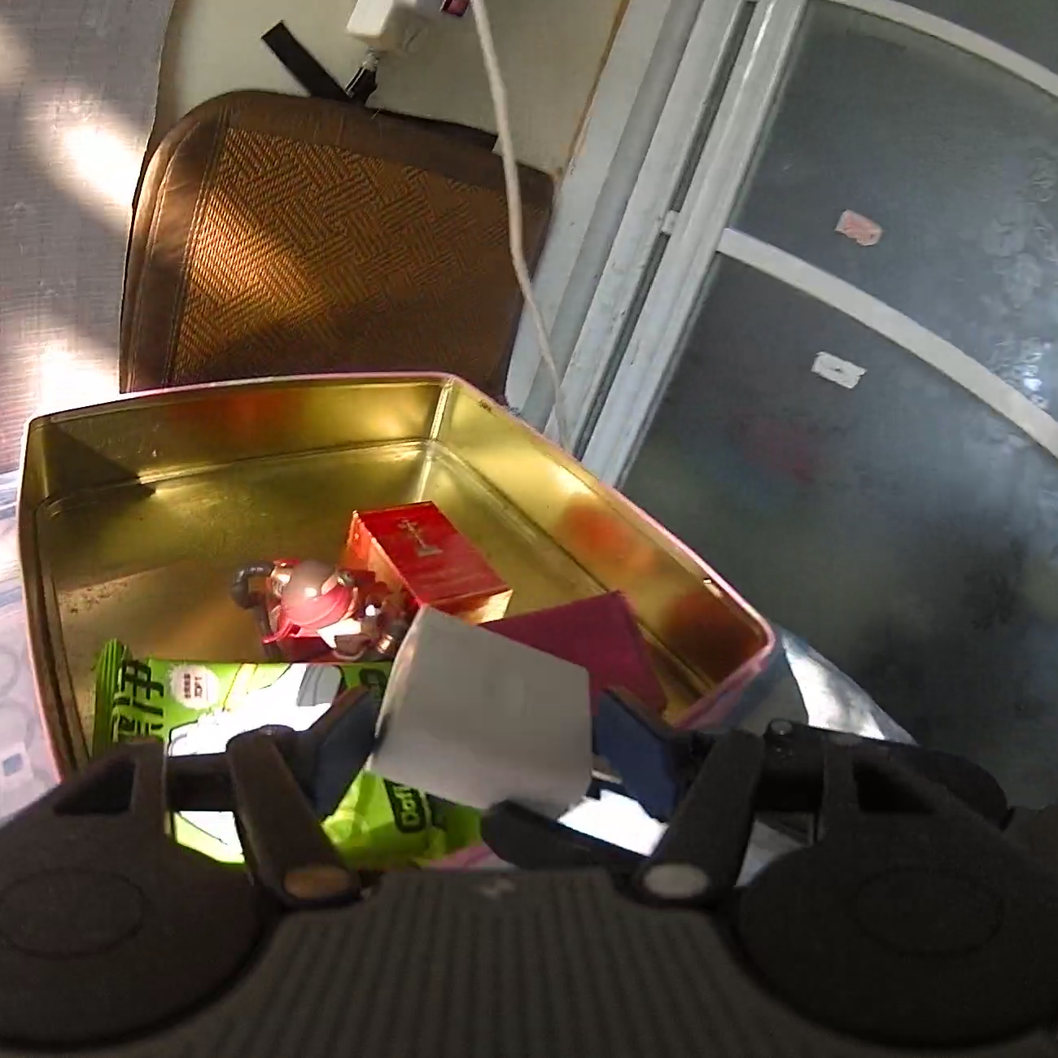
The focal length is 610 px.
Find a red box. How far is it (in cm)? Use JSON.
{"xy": [411, 545], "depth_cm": 33.9}
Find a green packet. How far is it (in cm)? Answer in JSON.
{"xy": [194, 706], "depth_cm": 18.1}
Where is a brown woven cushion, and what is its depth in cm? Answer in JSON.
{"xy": [303, 237], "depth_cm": 33.0}
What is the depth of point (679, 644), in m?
0.341
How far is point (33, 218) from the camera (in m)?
0.211
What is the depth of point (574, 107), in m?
0.444
